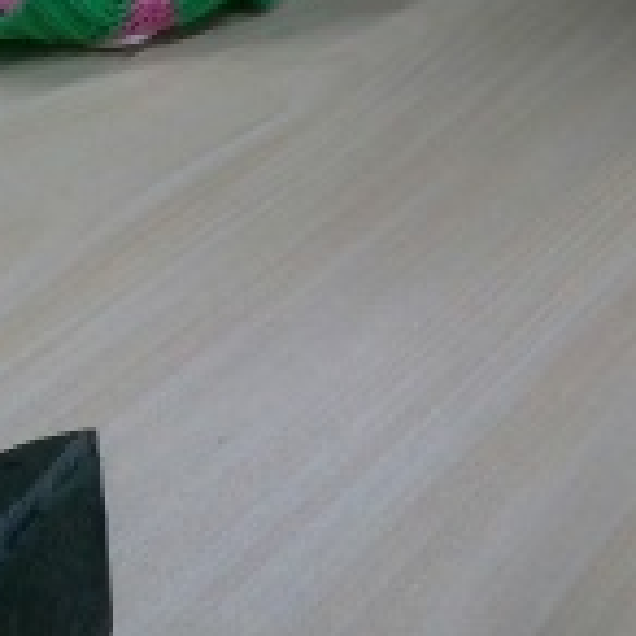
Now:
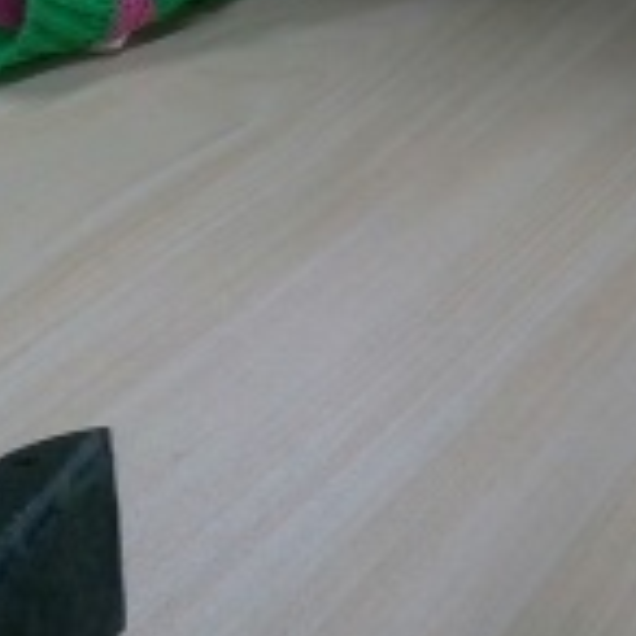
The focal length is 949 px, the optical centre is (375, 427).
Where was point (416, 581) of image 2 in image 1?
[460, 564]
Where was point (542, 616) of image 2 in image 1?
[586, 601]
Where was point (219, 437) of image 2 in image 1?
[264, 420]
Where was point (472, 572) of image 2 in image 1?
[516, 556]
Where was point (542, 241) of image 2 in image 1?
[585, 226]
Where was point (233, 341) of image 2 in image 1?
[276, 325]
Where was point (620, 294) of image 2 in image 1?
out of view
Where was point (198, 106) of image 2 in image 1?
[239, 91]
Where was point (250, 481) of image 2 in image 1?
[294, 464]
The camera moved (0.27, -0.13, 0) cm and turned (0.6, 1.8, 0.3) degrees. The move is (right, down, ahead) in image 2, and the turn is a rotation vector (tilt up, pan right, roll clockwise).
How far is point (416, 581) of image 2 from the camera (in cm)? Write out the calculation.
Same point in image 1: (460, 564)
Lens distortion: small
Corrected for the turn = (460, 564) rotated by (-0.6, -1.8, -0.3) degrees = (431, 573)
Shift in x = 431 - 416 = 15 px
Pixels from centre = 431 - 375 = 56 px
Depth = (focal length * move right - pixels from centre * move ahead) / shift = (949 * 0.27 - 56 * 0) / 15 = (256.23 - 0) / 15 = 256.23 / 15 = 17.1 cm
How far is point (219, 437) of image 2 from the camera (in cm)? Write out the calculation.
Same point in image 1: (264, 420)
Lens distortion: small
Corrected for the turn = (264, 420) rotated by (-0.6, -1.8, -0.3) degrees = (234, 431)
Shift in x = 234 - 219 = 15 px
Pixels from centre = 234 - 375 = -141 px
Depth = (focal length * move right - pixels from centre * move ahead) / shift = (949 * 0.27 - (-141) * 0) / 15 = (256.23 - 0) / 15 = 256.23 / 15 = 17.1 cm
